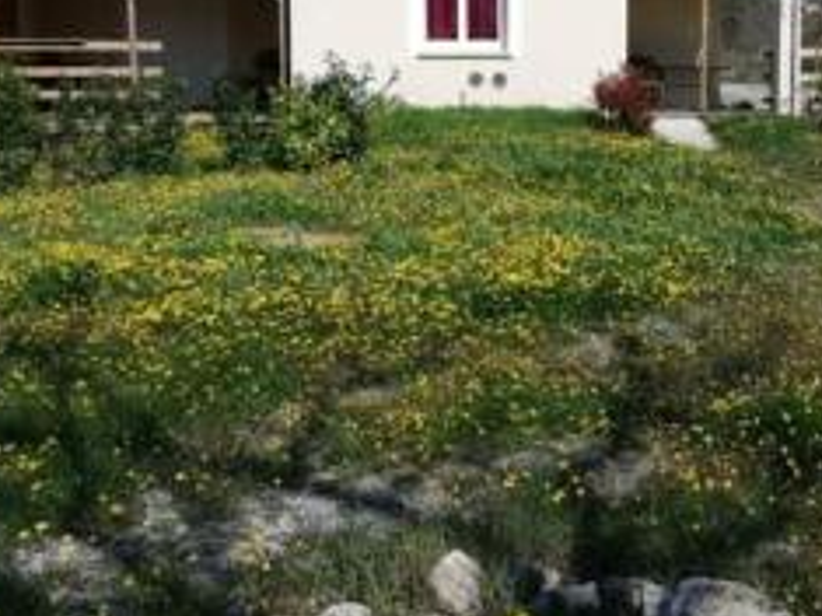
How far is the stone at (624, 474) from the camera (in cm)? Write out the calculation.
Edges: (587, 487), (655, 466)
True size ≈ 30.5 cm
Size in the image = √((655 − 587)² + (487 − 466)²) = 71 px
Focal length ≈ 1320 px
Distance from the camera = focal length × true size ÷ size in the image = 1320 × 30.5 ÷ 71 = 567.0 cm
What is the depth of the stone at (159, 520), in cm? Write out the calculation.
Edges: (158, 487), (158, 552)
True size ≈ 25.2 cm
Size in the image = 552 − 487 = 65 px
Distance from the camera = focal length × true size ÷ size in the image = 1320 × 25.2 ÷ 65 = 511.8 cm
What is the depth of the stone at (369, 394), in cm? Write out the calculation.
Edges: (338, 402), (399, 392)
True size ≈ 30.7 cm
Size in the image = √((399 − 338)² + (402 − 392)²) = 62 px
Distance from the camera = focal length × true size ÷ size in the image = 1320 × 30.7 ÷ 62 = 653.6 cm
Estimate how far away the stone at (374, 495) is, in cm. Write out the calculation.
Edges: (333, 482), (405, 501)
True size ≈ 31.1 cm
Size in the image = √((405 − 333)² + (501 − 482)²) = 74 px
Distance from the camera = focal length × true size ÷ size in the image = 1320 × 31.1 ÷ 74 = 554.8 cm
